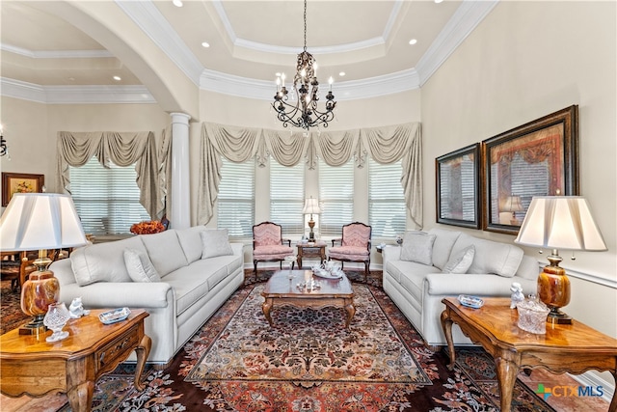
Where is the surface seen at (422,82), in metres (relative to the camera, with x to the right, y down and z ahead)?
(2.13, -2.30, 4.98)

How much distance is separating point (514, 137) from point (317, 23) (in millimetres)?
3154

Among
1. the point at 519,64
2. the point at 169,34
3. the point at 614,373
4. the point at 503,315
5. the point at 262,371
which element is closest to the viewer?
the point at 614,373

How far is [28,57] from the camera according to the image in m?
4.70

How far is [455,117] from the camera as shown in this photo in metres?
3.93

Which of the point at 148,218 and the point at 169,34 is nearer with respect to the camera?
the point at 169,34

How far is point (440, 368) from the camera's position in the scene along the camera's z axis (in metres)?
2.27

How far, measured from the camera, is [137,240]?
122 inches

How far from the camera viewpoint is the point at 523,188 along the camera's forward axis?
2.66 m

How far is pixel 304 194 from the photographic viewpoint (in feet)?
19.2

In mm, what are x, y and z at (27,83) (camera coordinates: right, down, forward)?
(-5579, -2430, 5301)

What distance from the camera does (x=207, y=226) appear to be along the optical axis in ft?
17.5

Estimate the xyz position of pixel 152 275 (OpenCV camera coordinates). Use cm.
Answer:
(-153, 68, 262)

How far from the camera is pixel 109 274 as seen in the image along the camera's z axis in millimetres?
2438

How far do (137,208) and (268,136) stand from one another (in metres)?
3.13

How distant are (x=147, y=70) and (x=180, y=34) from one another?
0.79 meters

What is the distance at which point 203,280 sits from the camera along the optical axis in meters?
3.06

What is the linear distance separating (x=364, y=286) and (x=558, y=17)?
390 cm

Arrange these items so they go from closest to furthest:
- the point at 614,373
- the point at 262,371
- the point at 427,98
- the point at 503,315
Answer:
the point at 614,373, the point at 503,315, the point at 262,371, the point at 427,98

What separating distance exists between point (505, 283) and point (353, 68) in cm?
423

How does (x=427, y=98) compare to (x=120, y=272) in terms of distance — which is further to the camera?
(x=427, y=98)

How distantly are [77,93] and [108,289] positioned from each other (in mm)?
5445

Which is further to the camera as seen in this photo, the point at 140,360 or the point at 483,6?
the point at 483,6
